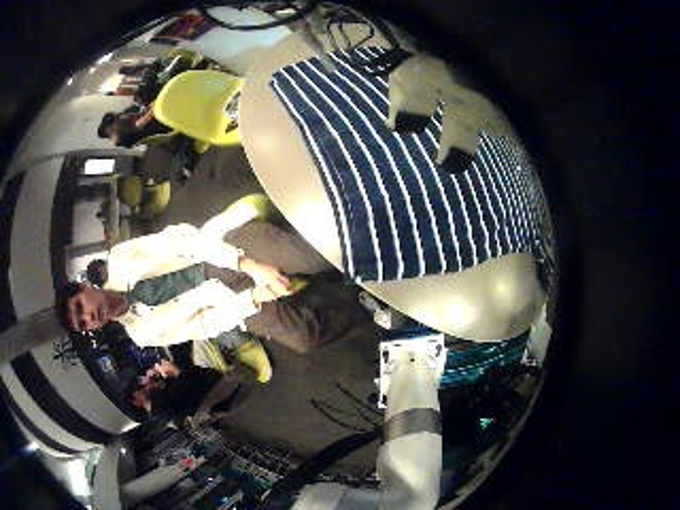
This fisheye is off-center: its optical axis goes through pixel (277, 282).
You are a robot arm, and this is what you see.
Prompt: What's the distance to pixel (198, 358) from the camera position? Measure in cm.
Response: 111.7 centimetres.

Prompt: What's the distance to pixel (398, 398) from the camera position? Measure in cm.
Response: 17.1 centimetres.

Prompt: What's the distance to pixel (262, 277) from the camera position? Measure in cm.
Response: 53.9 centimetres.

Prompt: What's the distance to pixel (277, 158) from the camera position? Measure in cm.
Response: 21.3 centimetres.

